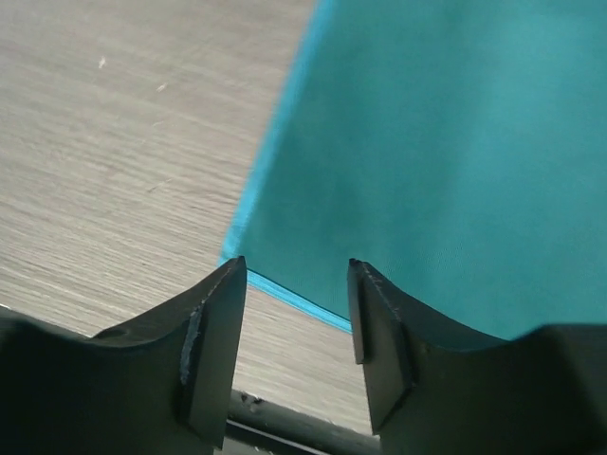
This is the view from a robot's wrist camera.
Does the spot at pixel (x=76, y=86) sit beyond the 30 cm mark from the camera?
No
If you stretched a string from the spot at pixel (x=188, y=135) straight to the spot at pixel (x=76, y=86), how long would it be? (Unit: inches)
Roughly 2.6 in in a straight line.
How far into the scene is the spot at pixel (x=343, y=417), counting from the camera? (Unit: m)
It's 0.242 m away.
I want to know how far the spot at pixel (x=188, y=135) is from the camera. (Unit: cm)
Maybe 20.0 cm.
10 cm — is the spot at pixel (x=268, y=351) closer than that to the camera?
No
